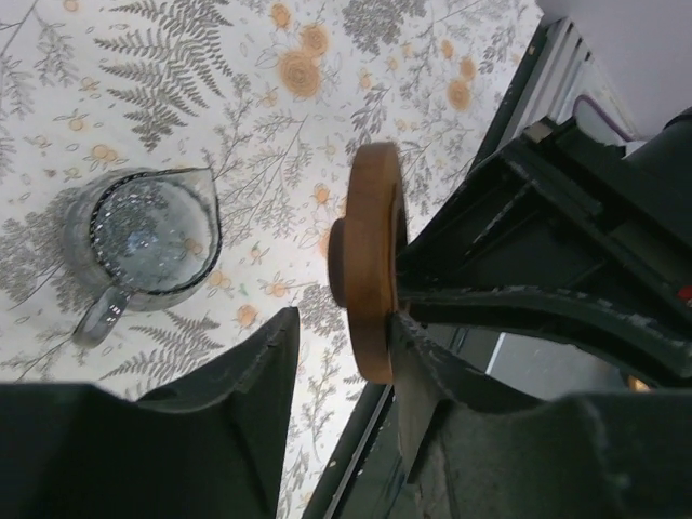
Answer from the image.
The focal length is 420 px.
Can you tell how far pixel (351, 453) is from the camera?
0.446 meters

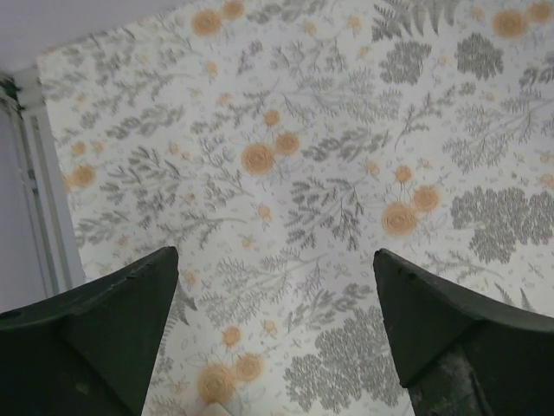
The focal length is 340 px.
Can you tell how far pixel (142, 156) is from the camera?
0.424 meters

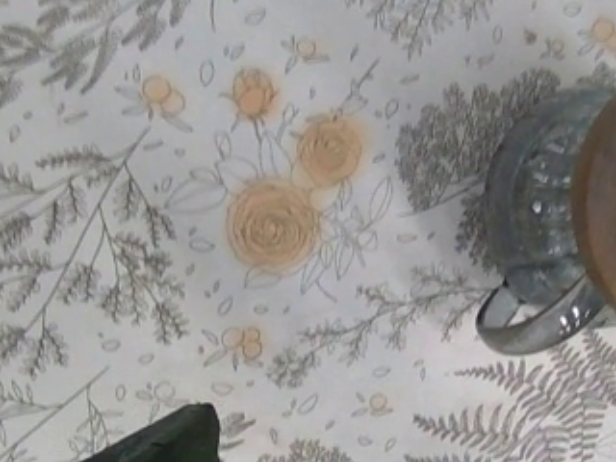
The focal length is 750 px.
Can you tell how far pixel (239, 295) is from the camera?
0.333 meters

